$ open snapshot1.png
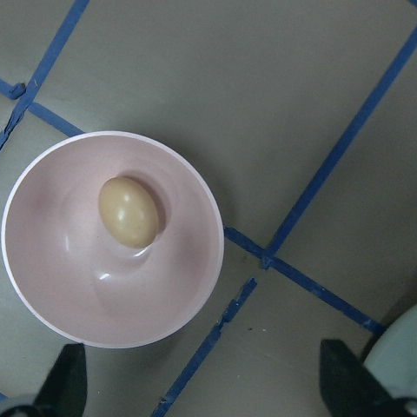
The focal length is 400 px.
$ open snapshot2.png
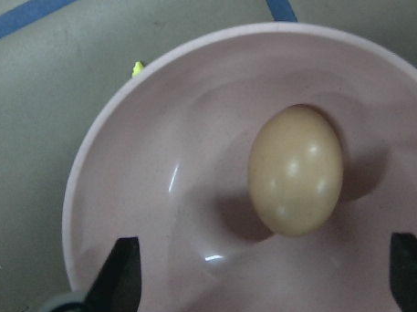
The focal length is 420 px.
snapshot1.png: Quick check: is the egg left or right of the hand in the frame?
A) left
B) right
A
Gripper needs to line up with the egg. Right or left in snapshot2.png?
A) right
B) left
A
